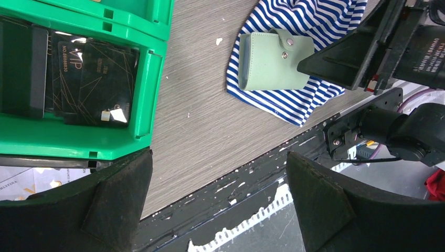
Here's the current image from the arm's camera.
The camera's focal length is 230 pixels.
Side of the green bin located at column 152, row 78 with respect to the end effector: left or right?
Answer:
left
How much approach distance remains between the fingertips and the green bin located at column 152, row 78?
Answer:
11.3cm
